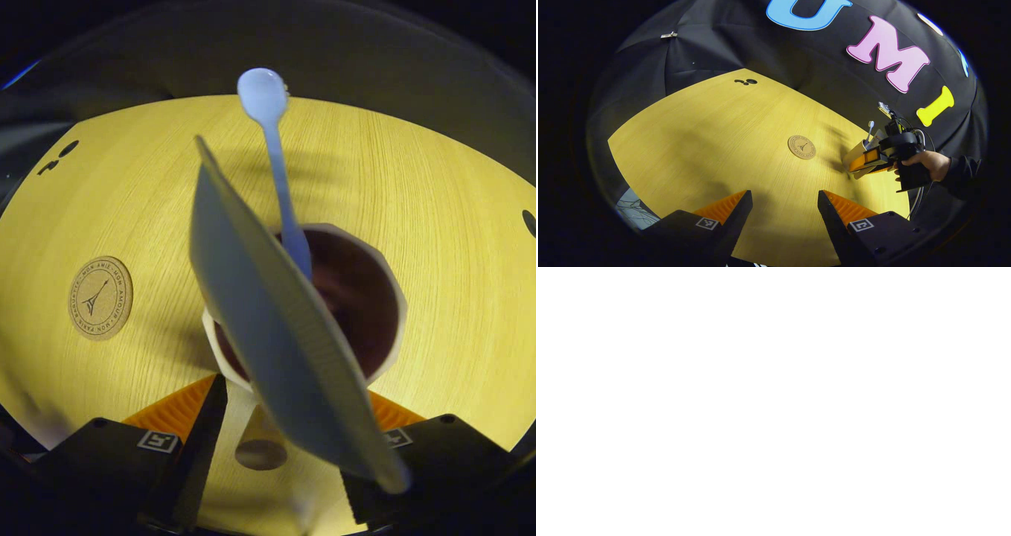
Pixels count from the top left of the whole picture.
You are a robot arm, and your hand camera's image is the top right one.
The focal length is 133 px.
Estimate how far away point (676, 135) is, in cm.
24.0
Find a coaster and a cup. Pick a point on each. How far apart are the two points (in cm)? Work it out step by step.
Coaster: at (802, 146), depth ≈ 39.2 cm
Cup: at (857, 148), depth ≈ 37.6 cm
Offset across the image ≈ 17.6 cm
Depth offset = 39.2 − 37.6 = 1.6 cm
Total distance = √(offset across the image² + depth offset²) = √(17.6² + 1.6²) = 17.7 cm
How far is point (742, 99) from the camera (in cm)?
44.3
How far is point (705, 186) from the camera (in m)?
0.206
